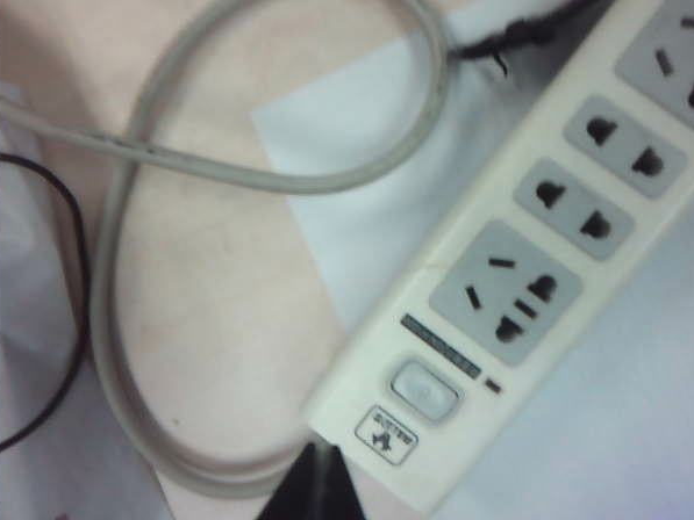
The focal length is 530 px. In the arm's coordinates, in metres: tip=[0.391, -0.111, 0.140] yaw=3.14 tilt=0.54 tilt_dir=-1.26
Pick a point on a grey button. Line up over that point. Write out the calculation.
Grey button: at (416, 385)
Where the gripper would land: (386, 363)
Offset right in the picture ≈ 0.009 m
Offset up in the picture ≈ -0.006 m
Picture right, in the arm's axes = (cos(yaw), sin(yaw)) = (cos(3.14), sin(3.14)) = (-1.000, 0.002)
Picture up, in the arm's axes = (-sin(yaw), cos(yaw)) = (-0.002, -1.000)
Move = offset right × picture right + offset up × picture up = 0.009 × (-1.000, 0.002) + (-0.006) × (-0.002, -1.000) = (-0.009, 0.006) m
New position = tip + move = (0.391, -0.111) + (-0.009, 0.006) = (0.382, -0.105) m
Length of the move = √((-0.009)² + 0.006²) = 0.011 m
Lined up to begin with (within 0.02 m)? 0.011 < 0.02, so yes
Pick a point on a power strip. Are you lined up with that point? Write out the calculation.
Power strip: at (628, 136)
Where the gripper would land: (386, 363)
Offset right in the picture ≈ 0.069 m
Offset up in the picture ≈ 0.071 m
Picture right, in the arm's axes = (cos(yaw), sin(yaw)) = (cos(3.14), sin(3.14)) = (-1.000, 0.002)
Picture up, in the arm's axes = (-sin(yaw), cos(yaw)) = (-0.002, -1.000)
Move = offset right × picture right + offset up × picture up = 0.069 × (-1.000, 0.002) + 0.071 × (-0.002, -1.000) = (-0.069, -0.071) m
New position = tip + move = (0.391, -0.111) + (-0.069, -0.071) = (0.322, -0.182) m
Length of the move = √((-0.069)² + (-0.071)²) = 0.099 m
Lined up (within 0.02 m)? 0.099 ≥ 0.02, so no
